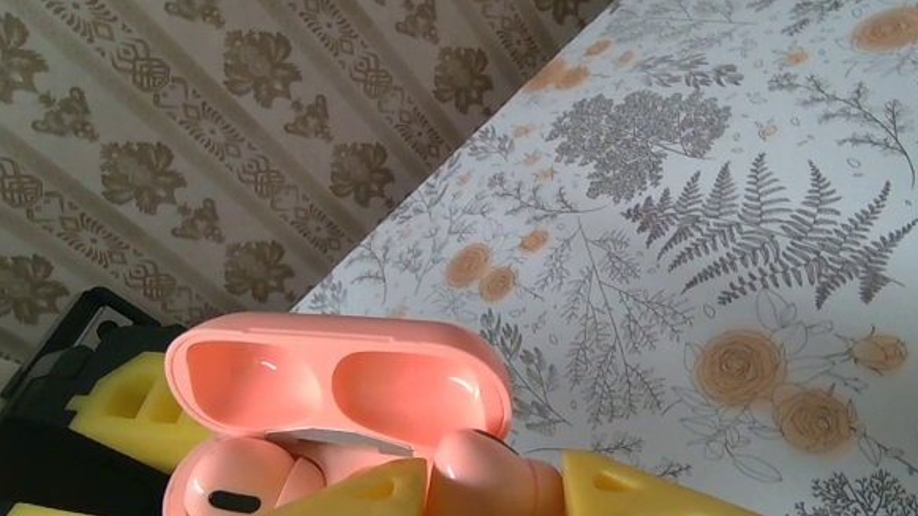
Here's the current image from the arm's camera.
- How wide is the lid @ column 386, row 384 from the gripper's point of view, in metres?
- 0.021 m.
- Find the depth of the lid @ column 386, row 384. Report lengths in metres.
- 0.100 m.
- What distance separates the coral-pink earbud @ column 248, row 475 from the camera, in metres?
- 0.097 m.
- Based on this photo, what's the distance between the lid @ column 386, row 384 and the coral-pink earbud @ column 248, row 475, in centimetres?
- 2.6 cm.
